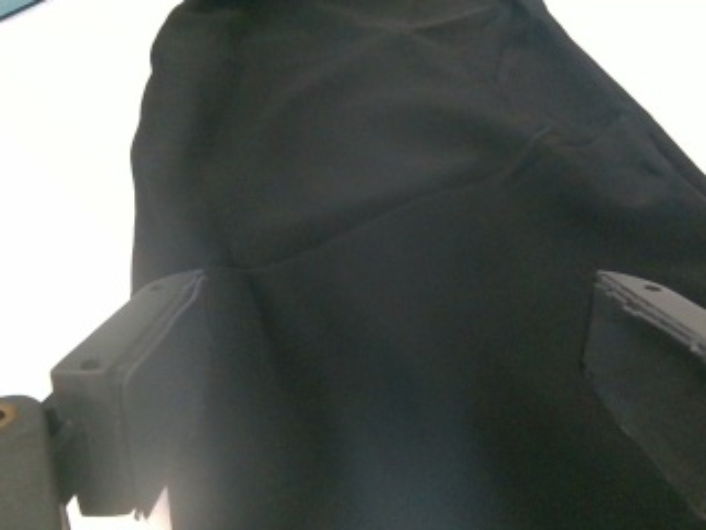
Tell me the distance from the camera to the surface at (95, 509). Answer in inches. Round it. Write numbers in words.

Three inches

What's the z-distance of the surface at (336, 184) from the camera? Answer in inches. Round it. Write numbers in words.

Seven inches

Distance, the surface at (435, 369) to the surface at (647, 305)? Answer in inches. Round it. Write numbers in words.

Three inches

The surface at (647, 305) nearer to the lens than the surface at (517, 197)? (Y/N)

Y

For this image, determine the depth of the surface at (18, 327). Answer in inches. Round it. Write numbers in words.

Seven inches

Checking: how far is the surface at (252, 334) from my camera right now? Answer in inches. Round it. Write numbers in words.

Six inches

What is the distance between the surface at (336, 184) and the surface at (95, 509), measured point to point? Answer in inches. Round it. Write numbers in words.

Five inches

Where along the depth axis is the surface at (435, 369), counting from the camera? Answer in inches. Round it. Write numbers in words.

Six inches

